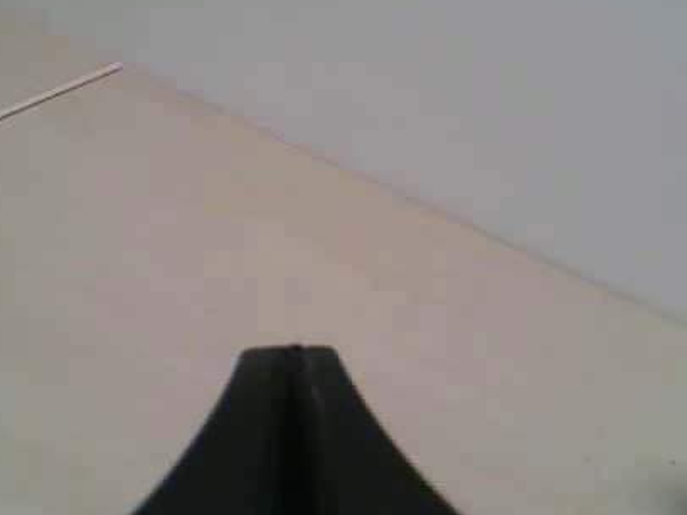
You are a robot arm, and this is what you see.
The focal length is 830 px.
Operator: distance from camera to the table seen at (0,323)? In mm, please. Number only.
Robot: 414
Operator: Looking at this photo, would you say pixel (374,387) is nearer to the camera than pixel (90,507)?
Robot: nope
Operator: How far away does pixel (174,325) sit from the point where this was shot? In mm, please. Number only.
Robot: 461
Operator: If you stretched a string from pixel (325,327) straight to the table seen at (0,323), how long would it be? In mm, please. Number only.
Robot: 189
